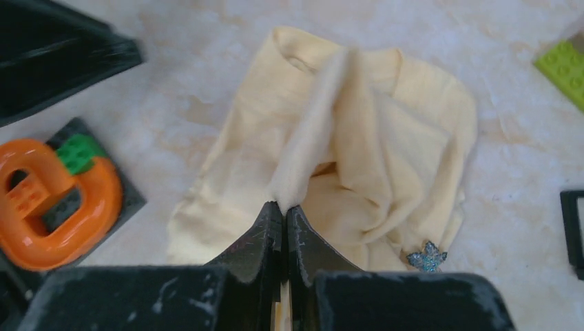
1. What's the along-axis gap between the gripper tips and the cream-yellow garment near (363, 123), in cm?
11 cm
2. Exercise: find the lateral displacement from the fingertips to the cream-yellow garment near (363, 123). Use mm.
Right: 64 mm
